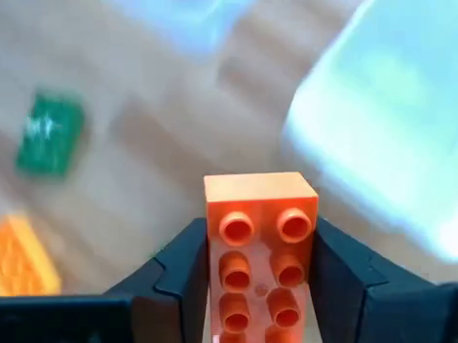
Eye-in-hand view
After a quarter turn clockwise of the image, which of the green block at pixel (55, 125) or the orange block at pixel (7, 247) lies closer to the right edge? the green block
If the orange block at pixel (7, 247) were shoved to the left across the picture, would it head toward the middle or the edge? the edge
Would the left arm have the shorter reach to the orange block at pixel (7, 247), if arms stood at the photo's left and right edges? yes
